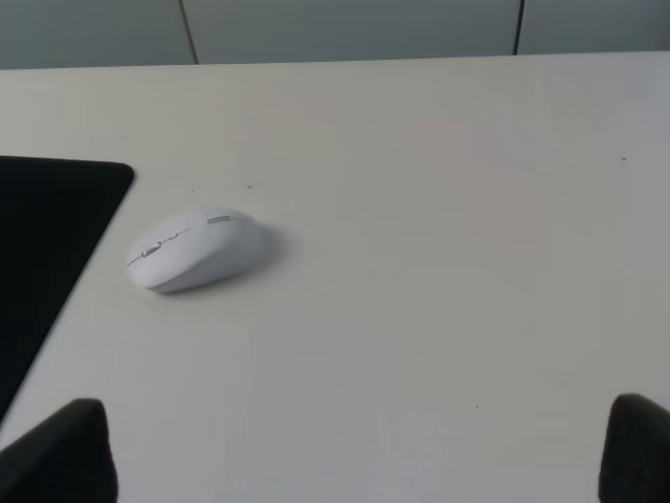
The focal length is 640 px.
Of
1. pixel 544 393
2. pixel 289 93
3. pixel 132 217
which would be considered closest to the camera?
pixel 544 393

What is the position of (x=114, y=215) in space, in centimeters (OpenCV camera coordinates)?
(-18.8, -3.2, 54.2)

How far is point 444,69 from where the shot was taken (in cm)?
69.2

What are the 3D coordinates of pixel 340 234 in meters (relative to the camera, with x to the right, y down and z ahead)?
(0.003, -0.015, 0.512)

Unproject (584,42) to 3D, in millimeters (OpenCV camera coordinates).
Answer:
(304, -258, 791)

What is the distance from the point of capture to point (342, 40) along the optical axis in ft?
2.658

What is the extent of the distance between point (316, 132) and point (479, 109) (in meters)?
0.163

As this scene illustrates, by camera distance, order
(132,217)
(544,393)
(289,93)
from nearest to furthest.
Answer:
(544,393) < (132,217) < (289,93)

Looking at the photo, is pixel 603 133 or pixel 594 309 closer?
pixel 594 309

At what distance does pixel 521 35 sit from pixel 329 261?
467mm

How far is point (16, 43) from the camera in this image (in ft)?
2.773

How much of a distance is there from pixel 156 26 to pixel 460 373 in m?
0.621

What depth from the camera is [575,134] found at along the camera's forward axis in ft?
1.948

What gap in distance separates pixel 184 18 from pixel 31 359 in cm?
51.6

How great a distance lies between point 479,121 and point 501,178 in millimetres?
90

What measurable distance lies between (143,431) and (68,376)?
0.072 metres

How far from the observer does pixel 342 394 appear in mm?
410

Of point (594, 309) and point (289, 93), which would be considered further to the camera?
point (289, 93)

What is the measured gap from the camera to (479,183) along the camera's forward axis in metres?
0.549

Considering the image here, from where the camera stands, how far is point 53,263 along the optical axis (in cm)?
50.4

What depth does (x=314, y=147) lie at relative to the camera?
0.599 metres

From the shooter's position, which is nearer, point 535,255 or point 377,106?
point 535,255

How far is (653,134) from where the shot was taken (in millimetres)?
589
